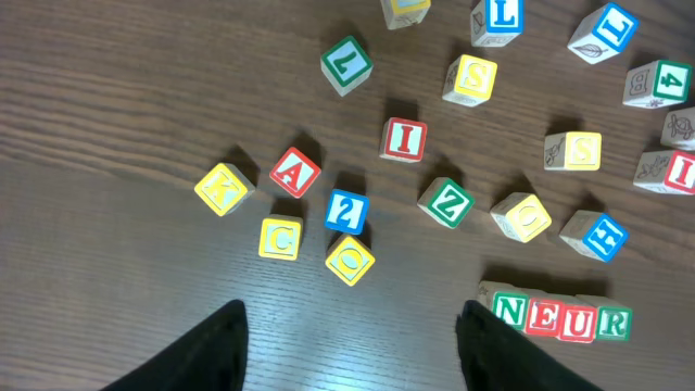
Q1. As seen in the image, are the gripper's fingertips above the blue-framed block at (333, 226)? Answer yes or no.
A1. No.

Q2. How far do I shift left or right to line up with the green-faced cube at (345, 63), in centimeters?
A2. Close to 0.3 cm to the left.

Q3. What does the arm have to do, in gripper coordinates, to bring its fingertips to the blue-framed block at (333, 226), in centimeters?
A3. It's 1.2 cm to the left, 7.0 cm down and 16.5 cm forward.

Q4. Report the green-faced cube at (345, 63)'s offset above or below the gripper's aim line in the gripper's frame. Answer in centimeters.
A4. The up/down offset of the green-faced cube at (345, 63) from the tool axis, in the gripper's frame, is 4.5 cm up.

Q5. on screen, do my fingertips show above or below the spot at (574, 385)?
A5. The fingertips appear above the spot at (574, 385) in the image.

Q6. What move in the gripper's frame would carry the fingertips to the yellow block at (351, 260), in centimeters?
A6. In the end effector's own frame, reaching the yellow block at (351, 260) takes a move of 0.2 cm to the right, 9.4 cm down and 15.5 cm forward.

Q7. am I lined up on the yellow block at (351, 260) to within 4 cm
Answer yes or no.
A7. No

